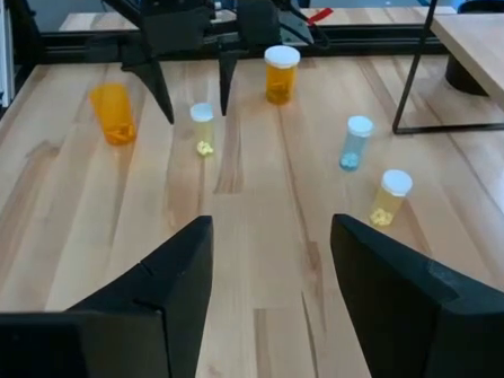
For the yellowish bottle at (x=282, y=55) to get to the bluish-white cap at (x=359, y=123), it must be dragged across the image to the right.
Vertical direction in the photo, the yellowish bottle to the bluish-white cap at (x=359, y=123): down.
